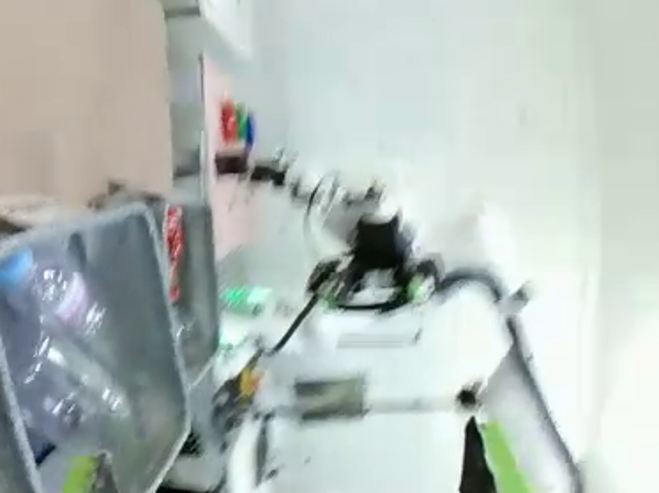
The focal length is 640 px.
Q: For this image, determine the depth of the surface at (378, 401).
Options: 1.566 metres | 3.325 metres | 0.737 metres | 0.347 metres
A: 3.325 metres
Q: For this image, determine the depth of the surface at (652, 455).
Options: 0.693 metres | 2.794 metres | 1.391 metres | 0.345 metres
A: 2.794 metres
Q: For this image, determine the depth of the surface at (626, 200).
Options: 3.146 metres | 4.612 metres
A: 3.146 metres
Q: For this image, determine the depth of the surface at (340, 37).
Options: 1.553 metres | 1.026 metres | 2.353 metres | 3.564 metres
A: 3.564 metres
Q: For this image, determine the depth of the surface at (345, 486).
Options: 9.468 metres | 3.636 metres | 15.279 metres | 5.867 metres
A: 3.636 metres
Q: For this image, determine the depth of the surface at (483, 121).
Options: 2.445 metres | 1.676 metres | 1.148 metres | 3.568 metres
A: 3.568 metres
